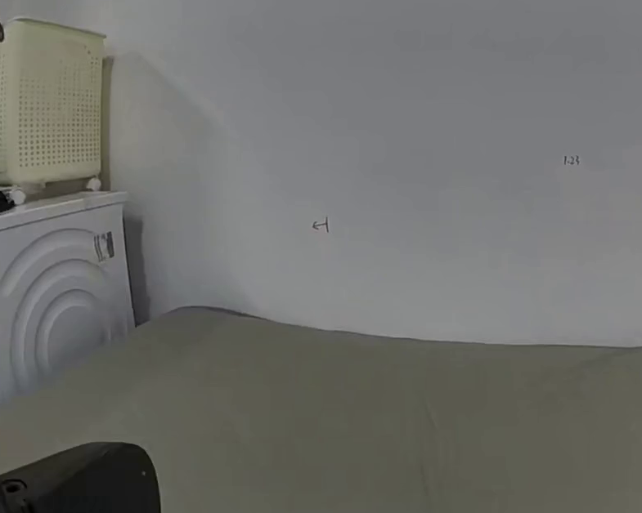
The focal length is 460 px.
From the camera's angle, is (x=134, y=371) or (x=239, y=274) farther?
(x=239, y=274)

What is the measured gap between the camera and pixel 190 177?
135.9 centimetres

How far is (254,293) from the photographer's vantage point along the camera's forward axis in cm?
135.9

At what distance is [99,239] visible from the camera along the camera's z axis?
123.6 centimetres

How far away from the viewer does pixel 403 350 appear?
1066mm

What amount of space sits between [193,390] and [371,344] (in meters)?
0.448

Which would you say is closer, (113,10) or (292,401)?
(292,401)

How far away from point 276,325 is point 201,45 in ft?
2.723

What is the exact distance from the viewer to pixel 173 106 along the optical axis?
1332 millimetres

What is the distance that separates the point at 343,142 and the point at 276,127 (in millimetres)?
196

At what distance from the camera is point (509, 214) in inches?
41.98

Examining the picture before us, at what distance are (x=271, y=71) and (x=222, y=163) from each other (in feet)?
0.969

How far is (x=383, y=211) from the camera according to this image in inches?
46.27

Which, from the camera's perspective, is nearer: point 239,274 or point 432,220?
point 432,220

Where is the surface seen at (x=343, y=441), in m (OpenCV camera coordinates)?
(0.026, 0.299, 0.717)

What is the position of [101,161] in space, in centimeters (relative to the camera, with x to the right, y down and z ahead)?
(-74.1, -30.1, 144.1)

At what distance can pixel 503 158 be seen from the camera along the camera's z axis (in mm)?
1043

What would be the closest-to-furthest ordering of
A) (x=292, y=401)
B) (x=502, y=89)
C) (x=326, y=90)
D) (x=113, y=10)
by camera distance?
(x=292, y=401), (x=502, y=89), (x=326, y=90), (x=113, y=10)

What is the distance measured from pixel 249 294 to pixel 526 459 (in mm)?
932

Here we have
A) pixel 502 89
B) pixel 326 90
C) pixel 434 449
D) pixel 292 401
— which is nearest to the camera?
pixel 434 449

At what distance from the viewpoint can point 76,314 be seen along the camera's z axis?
1153 millimetres

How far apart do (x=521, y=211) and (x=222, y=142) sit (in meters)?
0.841

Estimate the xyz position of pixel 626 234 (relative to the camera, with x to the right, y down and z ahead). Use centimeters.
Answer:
(74.9, -4.9, 97.4)
